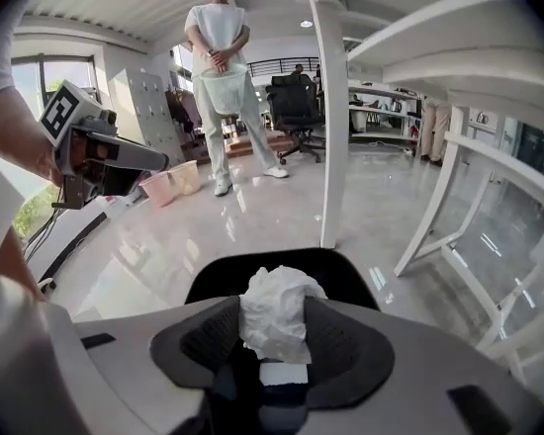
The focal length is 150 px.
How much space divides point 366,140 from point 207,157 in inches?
119.58

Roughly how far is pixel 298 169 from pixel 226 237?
1009 mm

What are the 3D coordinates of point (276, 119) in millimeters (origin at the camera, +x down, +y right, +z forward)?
(-1185, 57, 1626)

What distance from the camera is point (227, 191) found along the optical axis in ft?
3.850

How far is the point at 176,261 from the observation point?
596mm

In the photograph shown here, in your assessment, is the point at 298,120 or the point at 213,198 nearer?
the point at 213,198

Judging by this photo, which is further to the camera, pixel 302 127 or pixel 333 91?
pixel 302 127

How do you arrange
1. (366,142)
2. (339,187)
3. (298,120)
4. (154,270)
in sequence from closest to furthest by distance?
(339,187) → (154,270) → (298,120) → (366,142)

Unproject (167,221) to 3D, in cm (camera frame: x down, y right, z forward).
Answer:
(2.5, -73.5, 92.5)

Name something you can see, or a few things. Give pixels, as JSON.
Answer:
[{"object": "black bin", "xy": [345, 275]}, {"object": "person", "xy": [217, 31]}, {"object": "paper ball", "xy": [276, 312]}]

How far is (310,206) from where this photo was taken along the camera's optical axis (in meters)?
0.808

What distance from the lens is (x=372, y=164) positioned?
1333 millimetres

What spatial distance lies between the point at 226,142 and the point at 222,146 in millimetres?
2166

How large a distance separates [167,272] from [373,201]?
1.108 meters

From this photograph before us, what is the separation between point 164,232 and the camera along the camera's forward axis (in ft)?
2.664

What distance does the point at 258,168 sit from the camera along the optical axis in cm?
160.9

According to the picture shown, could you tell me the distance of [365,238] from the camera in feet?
1.781

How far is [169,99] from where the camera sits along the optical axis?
7.083ft
